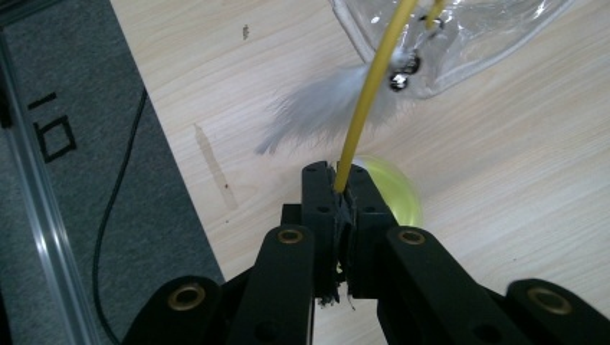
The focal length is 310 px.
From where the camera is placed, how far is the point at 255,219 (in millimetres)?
280

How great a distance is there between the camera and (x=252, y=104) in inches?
11.57

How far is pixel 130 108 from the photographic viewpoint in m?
0.970

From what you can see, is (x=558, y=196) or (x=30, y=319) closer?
(x=558, y=196)

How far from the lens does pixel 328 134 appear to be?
0.286 m

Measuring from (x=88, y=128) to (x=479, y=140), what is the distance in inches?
42.84

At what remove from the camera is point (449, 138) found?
0.279 meters

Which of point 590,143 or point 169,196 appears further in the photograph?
point 169,196

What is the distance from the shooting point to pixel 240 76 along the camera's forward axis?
0.978 feet

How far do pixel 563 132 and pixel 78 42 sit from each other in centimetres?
128.1

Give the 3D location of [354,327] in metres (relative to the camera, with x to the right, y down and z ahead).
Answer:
(0.043, 0.132, 0.263)

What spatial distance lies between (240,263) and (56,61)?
114.0cm

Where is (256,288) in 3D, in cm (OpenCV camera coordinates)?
(-0.9, 2.1, 5.7)

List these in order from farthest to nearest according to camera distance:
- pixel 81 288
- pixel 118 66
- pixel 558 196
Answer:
pixel 118 66, pixel 81 288, pixel 558 196

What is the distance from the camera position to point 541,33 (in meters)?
0.286

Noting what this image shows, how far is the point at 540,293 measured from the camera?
0.187 feet

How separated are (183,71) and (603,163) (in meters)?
0.389

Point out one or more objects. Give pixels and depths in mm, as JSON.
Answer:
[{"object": "grey feather", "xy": [327, 108], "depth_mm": 289}]
